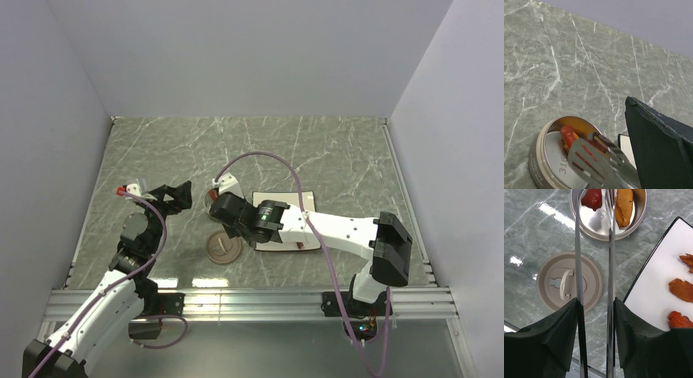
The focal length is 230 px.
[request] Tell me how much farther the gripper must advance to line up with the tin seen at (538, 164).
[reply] 0.5 inches
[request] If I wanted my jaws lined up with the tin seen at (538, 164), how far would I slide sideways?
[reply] Left 1.3 inches
